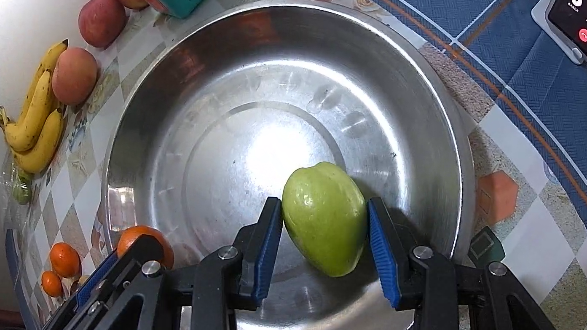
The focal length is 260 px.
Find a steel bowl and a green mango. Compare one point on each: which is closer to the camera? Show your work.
Steel bowl: at (284, 84), depth ≈ 16.8 cm
Green mango: at (323, 205), depth ≈ 10.6 cm
Depths: 10.6 < 16.8
Closer to the camera: green mango
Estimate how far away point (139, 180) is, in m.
0.160
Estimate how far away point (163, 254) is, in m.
0.117
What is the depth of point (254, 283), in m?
0.067
